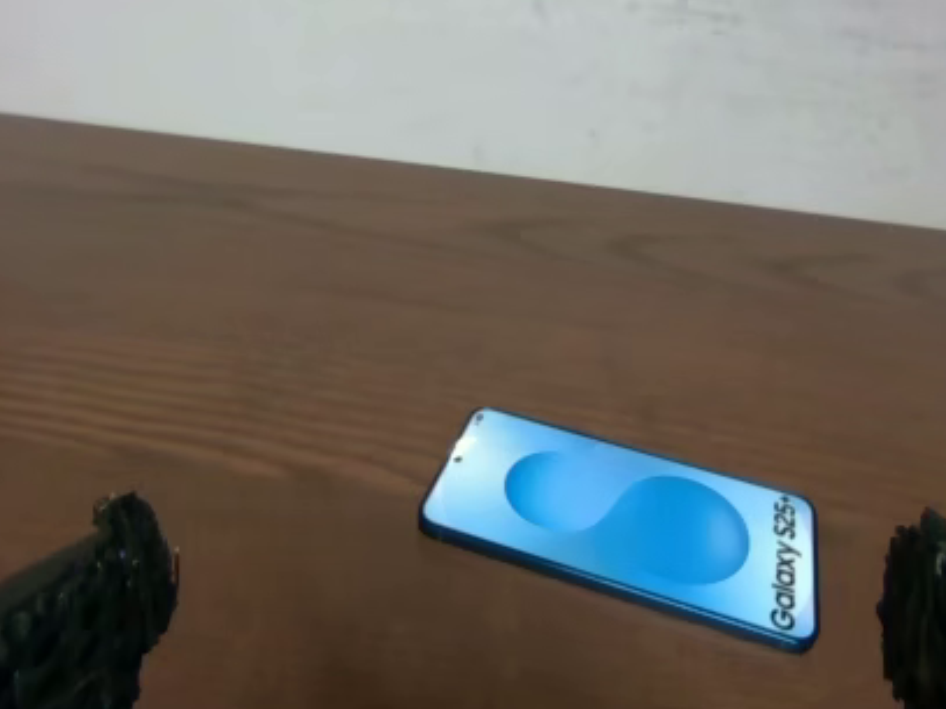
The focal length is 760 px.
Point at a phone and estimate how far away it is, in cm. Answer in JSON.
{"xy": [663, 533], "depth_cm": 30.8}
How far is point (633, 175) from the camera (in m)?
0.611
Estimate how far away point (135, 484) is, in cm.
30.8
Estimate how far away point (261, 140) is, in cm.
61.5
